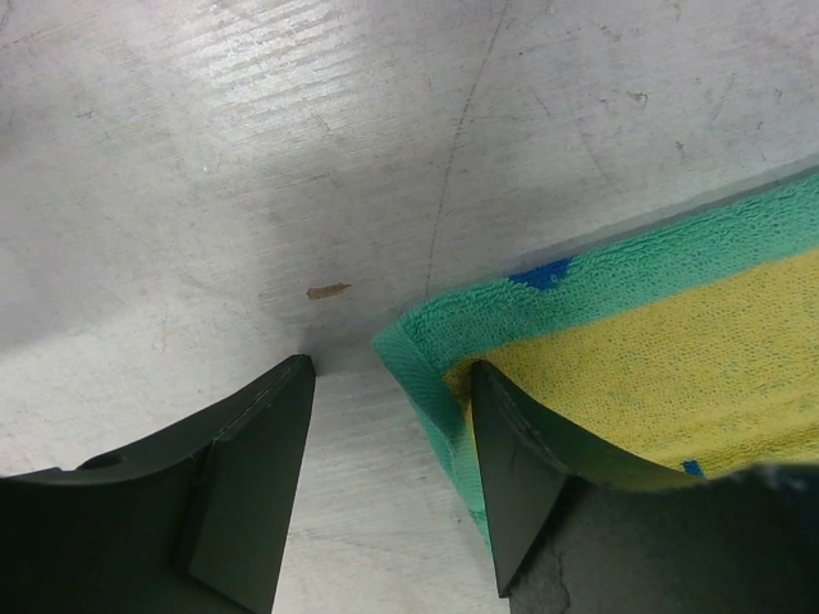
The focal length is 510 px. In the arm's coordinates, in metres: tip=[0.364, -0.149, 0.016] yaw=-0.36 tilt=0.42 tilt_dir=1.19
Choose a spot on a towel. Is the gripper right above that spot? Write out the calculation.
Towel: at (669, 339)
Where the gripper would land: (390, 370)
Error right in the picture ~ 0.082 m
Error up in the picture ~ 0.010 m
Picture right, in the arm's axes = (cos(yaw), sin(yaw)) = (cos(-0.36), sin(-0.36)) = (0.936, -0.352)
Picture up, in the arm's axes = (-sin(yaw), cos(yaw)) = (0.352, 0.936)
Move = error right * picture right + error up * picture up = 0.082 * (0.936, -0.352) + 0.010 * (0.352, 0.936) = (0.080, -0.020) m
Goal = tip + move = (0.364, -0.149) + (0.080, -0.020) = (0.444, -0.169) m
Distance to move = sqrt(0.080**2 + (-0.020)**2) = 0.082 m
Lined up (within 0.02 m)? 0.082 >= 0.02, so no
